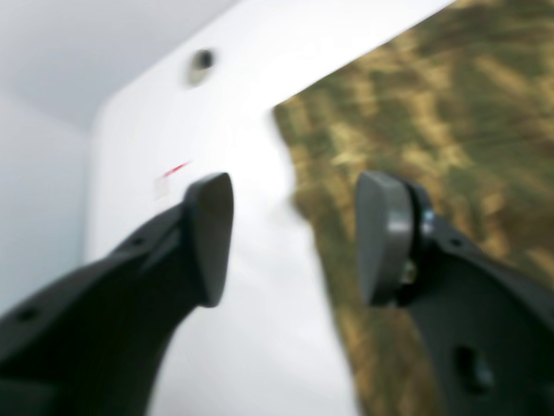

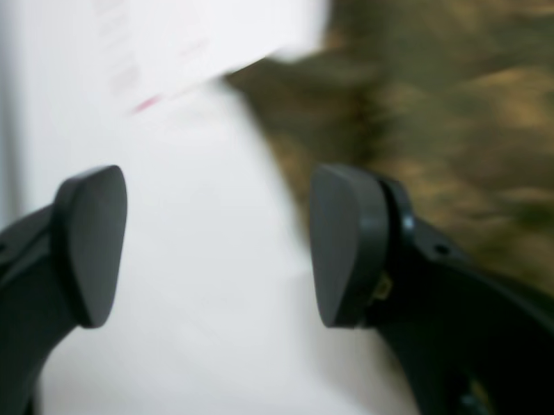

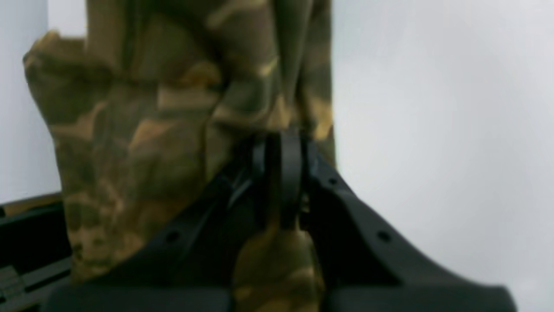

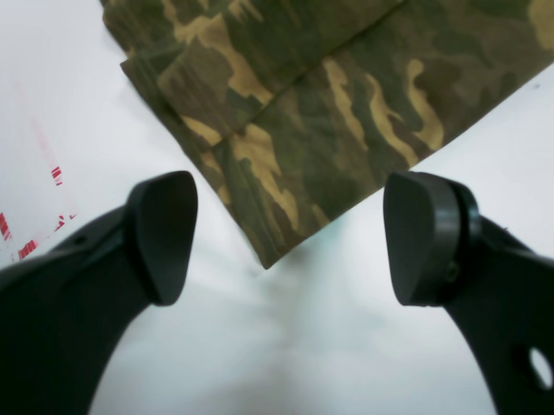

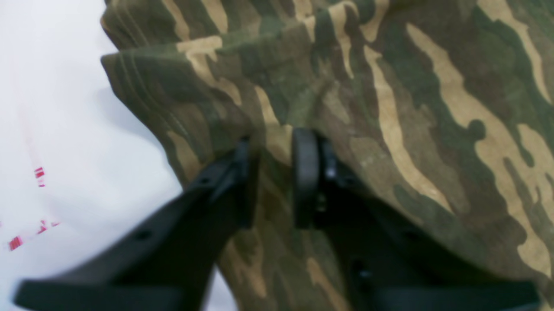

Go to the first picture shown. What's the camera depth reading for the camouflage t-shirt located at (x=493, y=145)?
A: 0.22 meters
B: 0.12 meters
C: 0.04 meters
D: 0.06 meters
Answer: A
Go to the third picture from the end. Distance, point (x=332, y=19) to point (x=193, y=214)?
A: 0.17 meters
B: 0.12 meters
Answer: B
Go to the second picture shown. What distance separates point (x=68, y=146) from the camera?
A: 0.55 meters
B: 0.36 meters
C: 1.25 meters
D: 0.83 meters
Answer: B
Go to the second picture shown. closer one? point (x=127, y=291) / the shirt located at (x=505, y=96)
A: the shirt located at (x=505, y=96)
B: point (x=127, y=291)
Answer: A
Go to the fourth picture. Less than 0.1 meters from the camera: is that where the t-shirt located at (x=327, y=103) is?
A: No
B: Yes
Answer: A
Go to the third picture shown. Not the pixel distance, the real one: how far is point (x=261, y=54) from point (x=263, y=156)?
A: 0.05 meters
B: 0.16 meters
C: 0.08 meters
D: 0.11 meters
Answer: A
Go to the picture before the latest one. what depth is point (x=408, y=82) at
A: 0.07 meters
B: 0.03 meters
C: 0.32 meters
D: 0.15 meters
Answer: D
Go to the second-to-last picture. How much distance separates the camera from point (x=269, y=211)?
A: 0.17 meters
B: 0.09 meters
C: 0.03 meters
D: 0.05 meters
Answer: A
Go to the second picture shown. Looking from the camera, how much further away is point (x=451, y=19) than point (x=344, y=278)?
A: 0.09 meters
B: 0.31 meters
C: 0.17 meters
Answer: C
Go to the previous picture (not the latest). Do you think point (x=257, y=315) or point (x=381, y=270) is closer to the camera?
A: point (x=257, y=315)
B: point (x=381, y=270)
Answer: B
